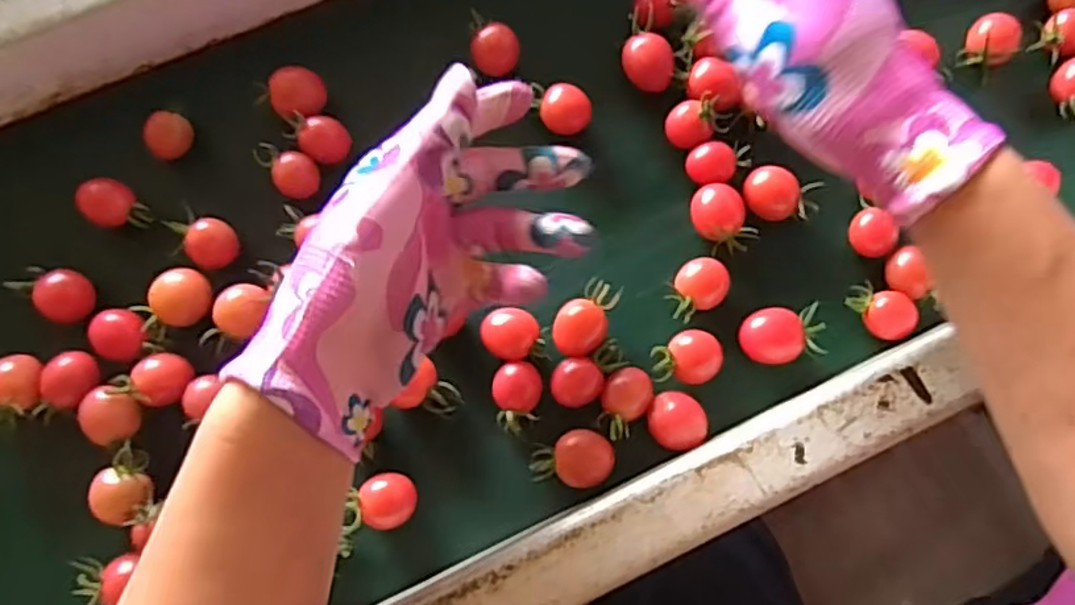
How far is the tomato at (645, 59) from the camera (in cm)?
40.8
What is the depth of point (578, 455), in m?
0.35
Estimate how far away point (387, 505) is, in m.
0.35
